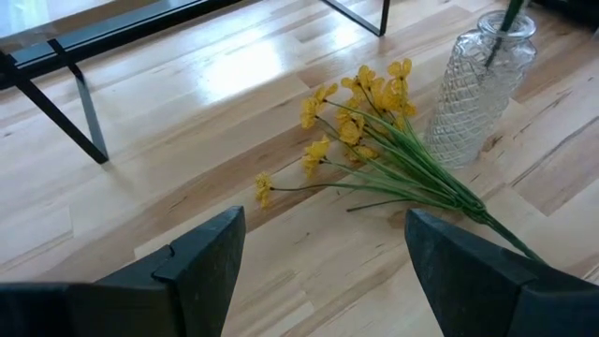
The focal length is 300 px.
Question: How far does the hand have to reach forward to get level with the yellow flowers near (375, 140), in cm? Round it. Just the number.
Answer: 22

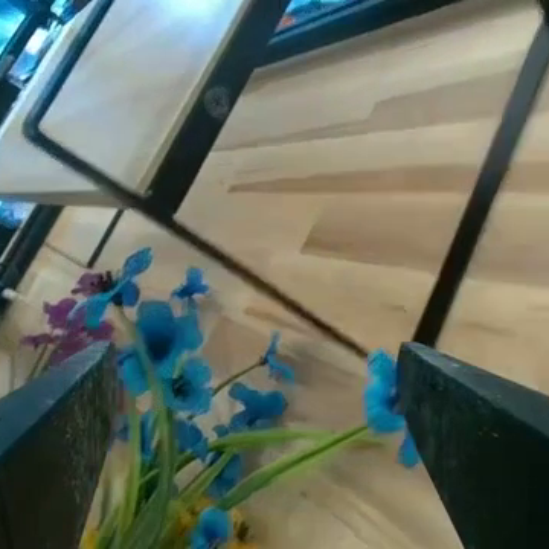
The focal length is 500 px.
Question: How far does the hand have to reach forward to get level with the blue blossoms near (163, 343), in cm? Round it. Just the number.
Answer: 9

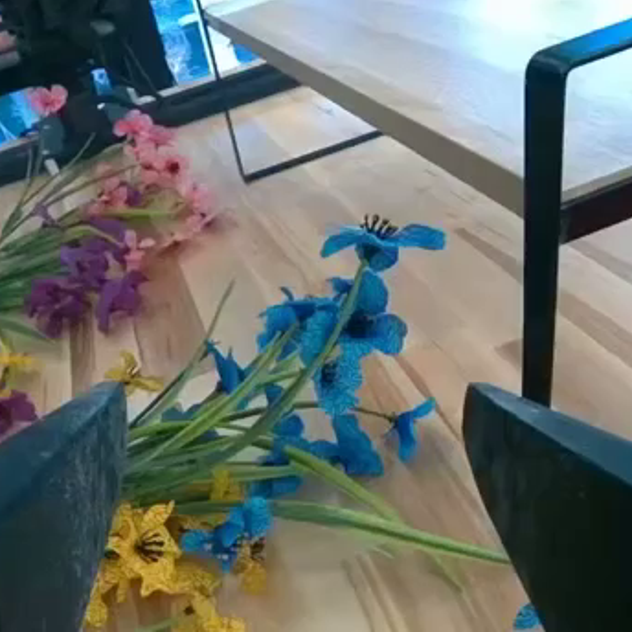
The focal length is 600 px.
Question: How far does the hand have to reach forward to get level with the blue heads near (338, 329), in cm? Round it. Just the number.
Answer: 9

